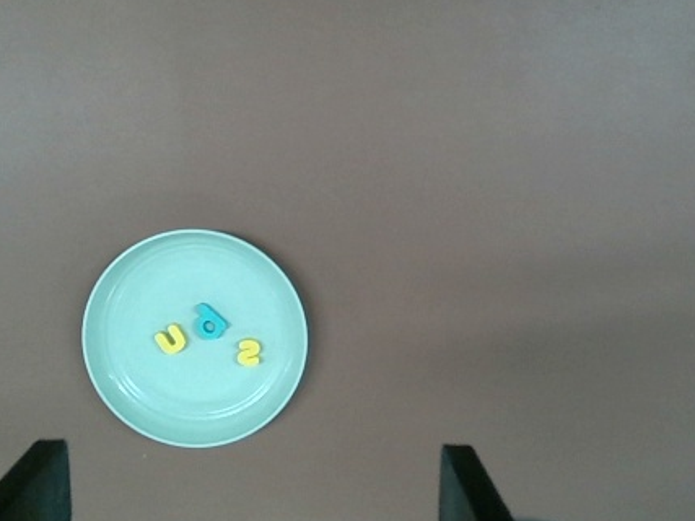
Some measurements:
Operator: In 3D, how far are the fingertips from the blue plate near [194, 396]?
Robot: Close to 17.3 inches.
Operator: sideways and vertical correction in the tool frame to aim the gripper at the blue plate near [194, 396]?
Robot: You'd move 3.3 inches left and 5.6 inches down.
